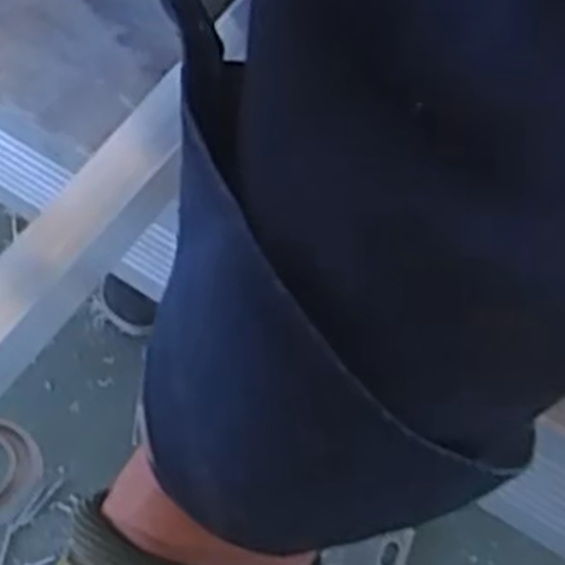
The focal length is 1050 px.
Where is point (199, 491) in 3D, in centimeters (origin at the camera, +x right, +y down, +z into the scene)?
(-2.0, 5.0, 24.8)

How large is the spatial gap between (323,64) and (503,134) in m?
0.041

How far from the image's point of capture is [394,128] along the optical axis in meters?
0.195

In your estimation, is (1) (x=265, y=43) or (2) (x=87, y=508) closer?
(1) (x=265, y=43)

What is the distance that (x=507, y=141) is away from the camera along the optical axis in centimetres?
18.2

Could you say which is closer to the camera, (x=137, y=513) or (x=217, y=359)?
(x=217, y=359)

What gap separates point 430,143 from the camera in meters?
0.190

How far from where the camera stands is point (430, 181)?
0.191 meters

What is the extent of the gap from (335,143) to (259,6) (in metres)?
0.032

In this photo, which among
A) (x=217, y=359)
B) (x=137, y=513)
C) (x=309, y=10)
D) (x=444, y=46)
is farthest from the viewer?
(x=137, y=513)

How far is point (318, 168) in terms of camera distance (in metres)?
0.206

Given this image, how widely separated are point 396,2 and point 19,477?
0.224m

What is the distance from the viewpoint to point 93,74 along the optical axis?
535 millimetres

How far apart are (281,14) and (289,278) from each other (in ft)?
0.164

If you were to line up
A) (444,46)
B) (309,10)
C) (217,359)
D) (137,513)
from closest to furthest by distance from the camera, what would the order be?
(444,46) → (309,10) → (217,359) → (137,513)

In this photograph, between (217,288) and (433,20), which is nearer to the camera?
(433,20)

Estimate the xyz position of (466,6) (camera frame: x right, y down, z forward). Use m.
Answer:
(0.030, -0.044, 0.182)

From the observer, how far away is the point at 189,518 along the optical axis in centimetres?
25.4

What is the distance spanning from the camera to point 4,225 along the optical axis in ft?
3.249

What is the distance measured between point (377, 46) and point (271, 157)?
1.18 inches

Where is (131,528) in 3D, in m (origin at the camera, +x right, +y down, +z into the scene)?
(-0.039, 0.063, 0.263)

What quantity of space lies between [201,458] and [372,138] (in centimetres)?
8.8

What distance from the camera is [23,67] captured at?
0.534 metres
